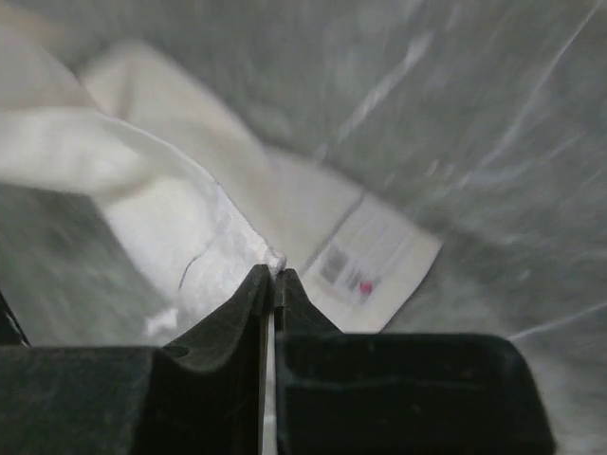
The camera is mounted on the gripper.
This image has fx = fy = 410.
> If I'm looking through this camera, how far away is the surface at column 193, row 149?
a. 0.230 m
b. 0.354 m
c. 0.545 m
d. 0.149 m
b
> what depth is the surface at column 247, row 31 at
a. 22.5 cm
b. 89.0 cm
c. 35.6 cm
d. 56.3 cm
c
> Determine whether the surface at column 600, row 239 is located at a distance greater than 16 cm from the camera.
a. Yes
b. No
a
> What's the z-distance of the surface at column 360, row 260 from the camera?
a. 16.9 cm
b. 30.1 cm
b
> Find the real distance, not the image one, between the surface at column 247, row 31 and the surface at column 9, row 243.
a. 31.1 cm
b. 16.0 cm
a
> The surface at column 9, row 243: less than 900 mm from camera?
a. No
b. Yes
b
